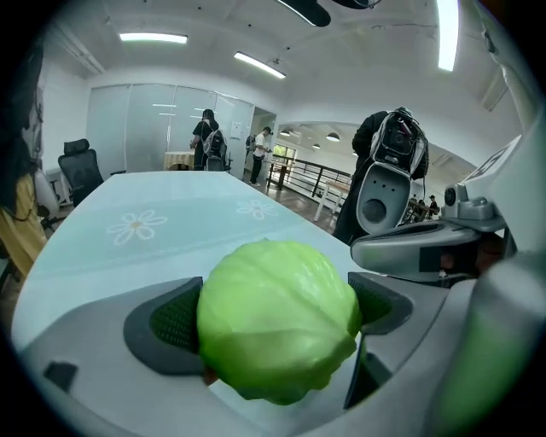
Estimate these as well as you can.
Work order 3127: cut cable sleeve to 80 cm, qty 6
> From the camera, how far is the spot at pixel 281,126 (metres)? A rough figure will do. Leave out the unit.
3.8
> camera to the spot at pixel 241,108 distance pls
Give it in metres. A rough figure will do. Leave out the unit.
2.8
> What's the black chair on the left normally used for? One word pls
Sitting
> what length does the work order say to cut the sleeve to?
The sleeve should be cut to 80 cm.
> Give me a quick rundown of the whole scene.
A gripper is holding a round green cabbage over a long pale table with flower designs on it. Behind it is a bright room with white walls, strip lights, frosted glass panels and a black office chair. A few people in dark or light clothes are standing in the background.
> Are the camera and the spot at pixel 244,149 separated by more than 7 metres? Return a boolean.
False
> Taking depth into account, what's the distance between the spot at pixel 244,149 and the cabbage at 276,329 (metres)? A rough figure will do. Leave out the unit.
4.0
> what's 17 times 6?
17 times 6 is 102.
